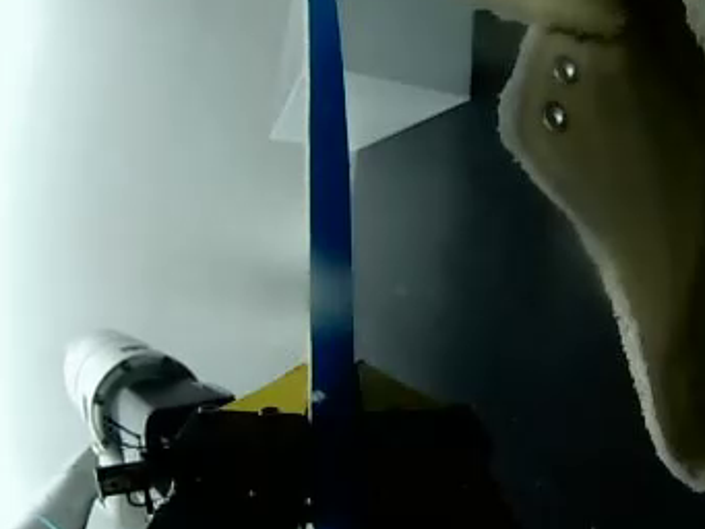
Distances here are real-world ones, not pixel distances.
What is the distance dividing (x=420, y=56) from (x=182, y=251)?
4.277ft

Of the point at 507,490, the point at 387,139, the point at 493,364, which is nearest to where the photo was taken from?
the point at 507,490

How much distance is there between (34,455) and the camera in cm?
127.1

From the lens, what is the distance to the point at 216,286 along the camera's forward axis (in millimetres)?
1489

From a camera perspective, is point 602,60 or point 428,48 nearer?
point 602,60

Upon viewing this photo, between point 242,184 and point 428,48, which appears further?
point 242,184

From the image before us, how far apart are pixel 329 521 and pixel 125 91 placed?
1635mm

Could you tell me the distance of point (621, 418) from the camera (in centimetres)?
17.3

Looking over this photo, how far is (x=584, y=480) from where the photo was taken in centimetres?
18.8

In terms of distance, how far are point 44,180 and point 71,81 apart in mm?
385

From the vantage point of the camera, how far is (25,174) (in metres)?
1.259

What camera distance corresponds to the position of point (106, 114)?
132.4 centimetres

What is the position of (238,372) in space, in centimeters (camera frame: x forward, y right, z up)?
(152.9, -41.0, -40.4)

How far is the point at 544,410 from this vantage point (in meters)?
0.230

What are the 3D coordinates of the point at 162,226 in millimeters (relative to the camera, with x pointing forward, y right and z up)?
(1422, -664, 123)

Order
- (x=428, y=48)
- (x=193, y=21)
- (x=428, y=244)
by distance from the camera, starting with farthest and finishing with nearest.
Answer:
(x=193, y=21) > (x=428, y=244) > (x=428, y=48)

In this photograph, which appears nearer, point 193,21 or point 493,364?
point 493,364

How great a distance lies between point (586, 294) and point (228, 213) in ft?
4.594

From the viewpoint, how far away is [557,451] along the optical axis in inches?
8.38

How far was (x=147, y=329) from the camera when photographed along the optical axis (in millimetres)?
1430

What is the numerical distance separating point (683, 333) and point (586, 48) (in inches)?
4.11

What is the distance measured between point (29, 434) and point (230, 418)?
182.7 cm

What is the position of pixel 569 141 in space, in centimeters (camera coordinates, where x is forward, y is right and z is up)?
(11.7, 6.7, 3.6)
